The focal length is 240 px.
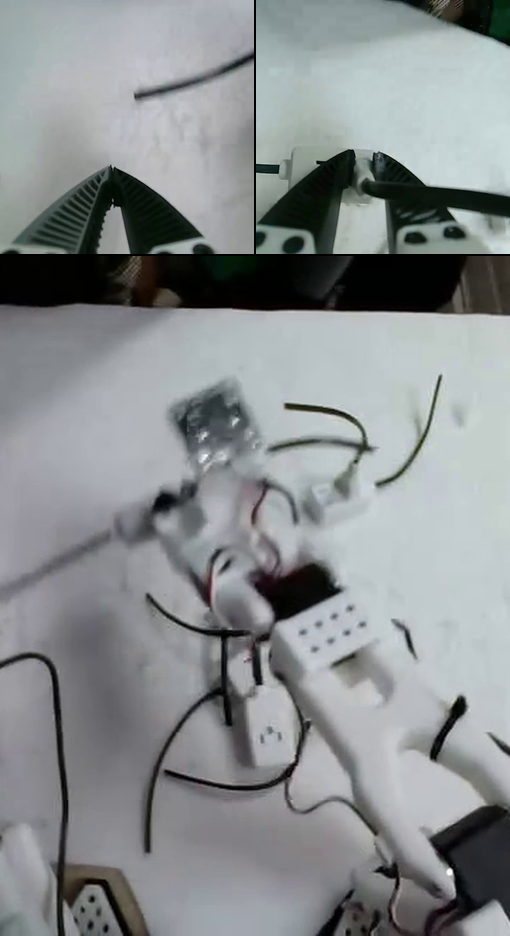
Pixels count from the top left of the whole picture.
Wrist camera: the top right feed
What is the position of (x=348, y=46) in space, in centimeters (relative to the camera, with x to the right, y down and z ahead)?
(-4.5, -10.5, 31.1)

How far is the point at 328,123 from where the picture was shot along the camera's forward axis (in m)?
0.26

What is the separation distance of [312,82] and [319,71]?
0.02m

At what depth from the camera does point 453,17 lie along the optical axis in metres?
0.34

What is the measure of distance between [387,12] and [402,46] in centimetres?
6.6

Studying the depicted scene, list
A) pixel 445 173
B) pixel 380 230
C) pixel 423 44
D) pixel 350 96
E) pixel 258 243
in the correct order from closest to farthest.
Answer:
1. pixel 258 243
2. pixel 380 230
3. pixel 445 173
4. pixel 350 96
5. pixel 423 44

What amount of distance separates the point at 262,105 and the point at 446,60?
228mm

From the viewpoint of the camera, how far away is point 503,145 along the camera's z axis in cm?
25.5

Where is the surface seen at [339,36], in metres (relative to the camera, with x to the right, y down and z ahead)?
(-0.058, -0.121, 0.319)

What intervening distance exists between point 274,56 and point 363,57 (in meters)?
0.11

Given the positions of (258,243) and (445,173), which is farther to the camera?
(445,173)

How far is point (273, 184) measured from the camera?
22.8 cm

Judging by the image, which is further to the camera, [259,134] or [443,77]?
[443,77]

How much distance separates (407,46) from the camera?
1.032 feet

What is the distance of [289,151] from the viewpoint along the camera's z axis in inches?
9.59

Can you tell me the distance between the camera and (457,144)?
254mm

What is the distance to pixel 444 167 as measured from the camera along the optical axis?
242 millimetres
